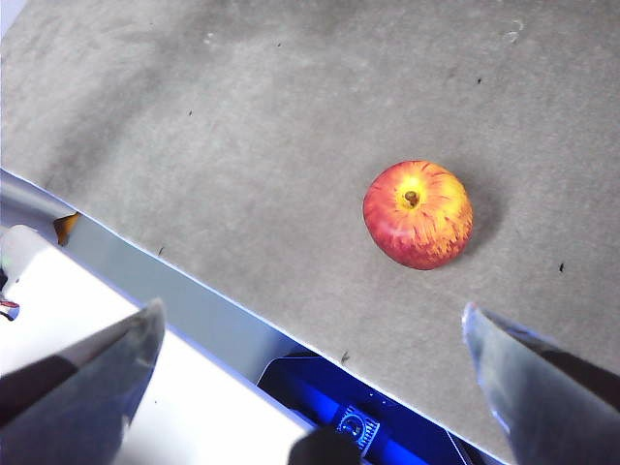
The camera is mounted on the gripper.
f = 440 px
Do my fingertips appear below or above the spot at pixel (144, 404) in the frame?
above
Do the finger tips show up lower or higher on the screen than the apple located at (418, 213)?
lower
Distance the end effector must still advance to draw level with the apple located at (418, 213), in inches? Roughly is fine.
6 in
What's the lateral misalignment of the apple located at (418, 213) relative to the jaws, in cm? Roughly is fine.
right by 6 cm
